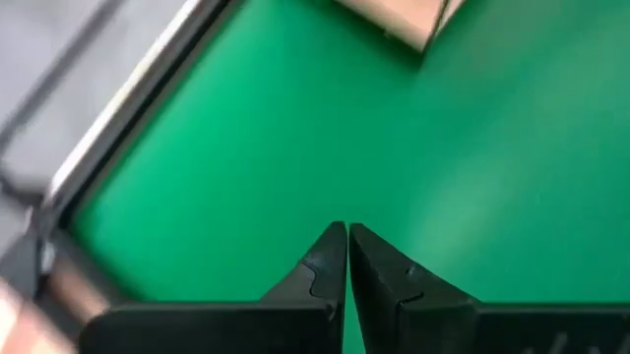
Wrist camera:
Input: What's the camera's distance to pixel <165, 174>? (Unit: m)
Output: 0.328 meters
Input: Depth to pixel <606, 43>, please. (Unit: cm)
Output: 28.0 centimeters
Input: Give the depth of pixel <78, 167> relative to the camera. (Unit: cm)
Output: 32.4 centimeters
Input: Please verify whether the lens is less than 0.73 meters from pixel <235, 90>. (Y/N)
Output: Y
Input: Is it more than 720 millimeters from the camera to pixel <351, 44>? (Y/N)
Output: N
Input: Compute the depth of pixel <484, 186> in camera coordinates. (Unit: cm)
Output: 28.4 centimeters
